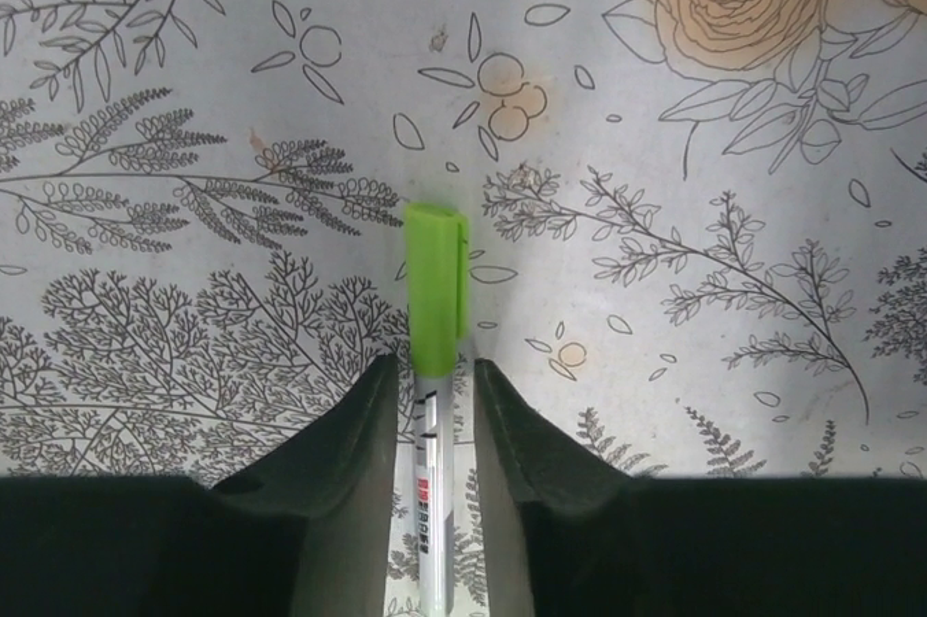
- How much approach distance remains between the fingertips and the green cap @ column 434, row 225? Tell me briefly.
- Around 1.2 centimetres to go.
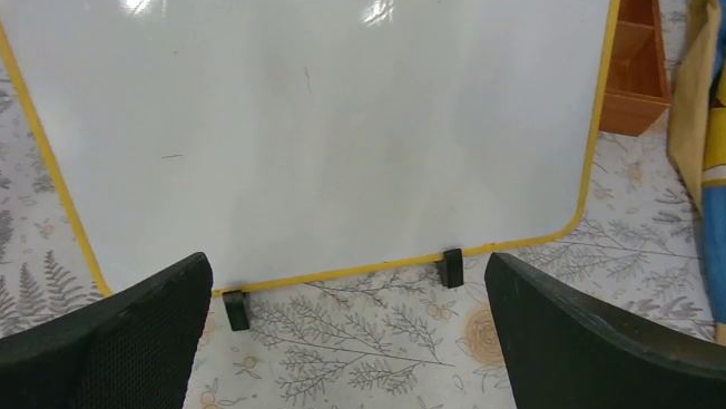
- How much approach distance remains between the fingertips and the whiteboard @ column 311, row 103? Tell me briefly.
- Around 14.8 centimetres to go.
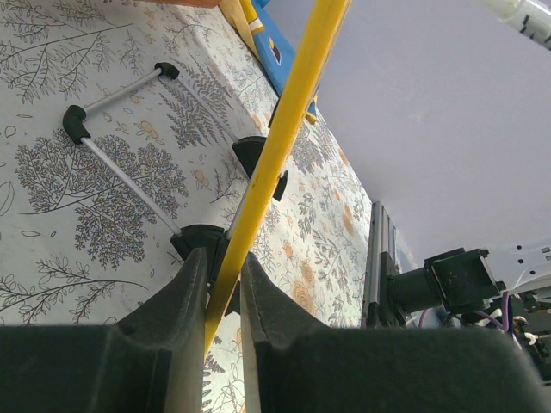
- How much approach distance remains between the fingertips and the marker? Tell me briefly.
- Around 5.9 centimetres to go.
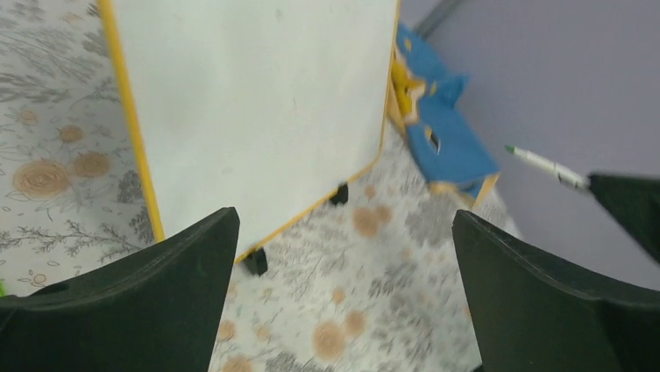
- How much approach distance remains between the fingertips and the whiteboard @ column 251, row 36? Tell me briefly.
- Around 19.0 centimetres to go.
